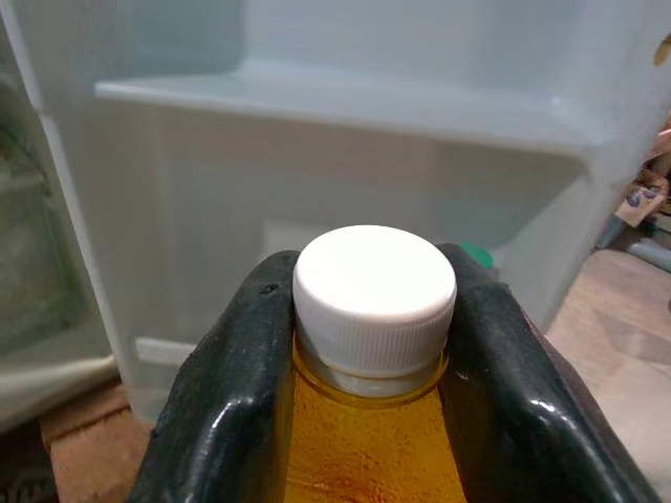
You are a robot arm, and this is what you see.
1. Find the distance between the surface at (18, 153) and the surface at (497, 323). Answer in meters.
About 0.49 m.
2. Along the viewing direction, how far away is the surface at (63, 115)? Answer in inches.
The surface at (63, 115) sits about 10 in away.
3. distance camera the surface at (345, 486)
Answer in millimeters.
The surface at (345, 486) sits about 86 mm away.
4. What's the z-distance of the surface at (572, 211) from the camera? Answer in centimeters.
25 cm from the camera.
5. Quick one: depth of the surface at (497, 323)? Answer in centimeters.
Maybe 7 cm.
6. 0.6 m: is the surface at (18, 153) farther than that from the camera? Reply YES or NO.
NO
